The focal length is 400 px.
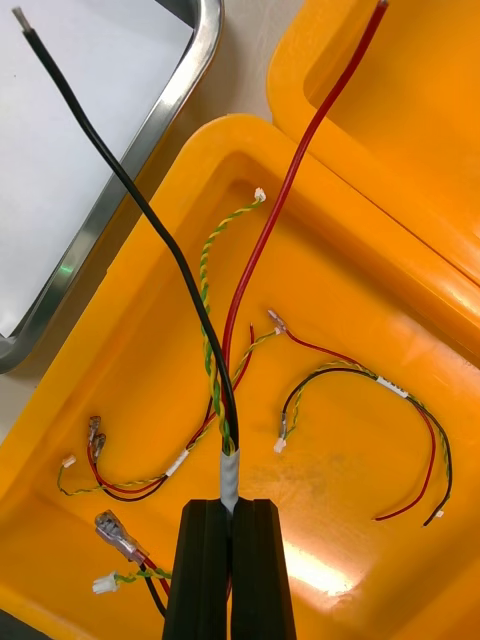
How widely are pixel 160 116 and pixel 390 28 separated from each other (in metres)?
0.134

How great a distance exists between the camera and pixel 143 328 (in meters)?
0.257

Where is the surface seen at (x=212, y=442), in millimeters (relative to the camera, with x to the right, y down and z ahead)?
(-13, 86, 275)

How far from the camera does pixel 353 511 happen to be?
28.5 cm

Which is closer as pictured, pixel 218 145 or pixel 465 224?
pixel 218 145

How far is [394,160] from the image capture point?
22.6 centimetres

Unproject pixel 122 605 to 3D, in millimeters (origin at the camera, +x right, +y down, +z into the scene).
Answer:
(-75, 196, 267)

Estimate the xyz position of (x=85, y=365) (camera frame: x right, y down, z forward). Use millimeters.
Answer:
(-72, 23, 194)

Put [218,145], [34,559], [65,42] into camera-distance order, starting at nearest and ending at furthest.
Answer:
[218,145]
[65,42]
[34,559]

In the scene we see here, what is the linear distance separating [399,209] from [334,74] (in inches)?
3.92

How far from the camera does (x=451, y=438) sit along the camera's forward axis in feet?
0.877

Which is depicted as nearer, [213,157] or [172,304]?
[213,157]

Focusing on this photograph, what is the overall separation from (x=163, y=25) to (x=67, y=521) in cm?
32.9

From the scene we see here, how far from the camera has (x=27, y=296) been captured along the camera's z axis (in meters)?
0.252

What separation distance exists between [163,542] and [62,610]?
0.078 metres

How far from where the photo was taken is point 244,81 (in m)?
0.221

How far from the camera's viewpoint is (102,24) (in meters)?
0.212

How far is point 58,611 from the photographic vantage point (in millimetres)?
240

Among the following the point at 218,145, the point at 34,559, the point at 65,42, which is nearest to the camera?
the point at 218,145

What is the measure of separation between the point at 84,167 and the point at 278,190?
0.120m

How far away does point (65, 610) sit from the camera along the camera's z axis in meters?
0.243

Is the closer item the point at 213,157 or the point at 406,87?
the point at 213,157

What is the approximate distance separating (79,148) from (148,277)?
10.4 cm
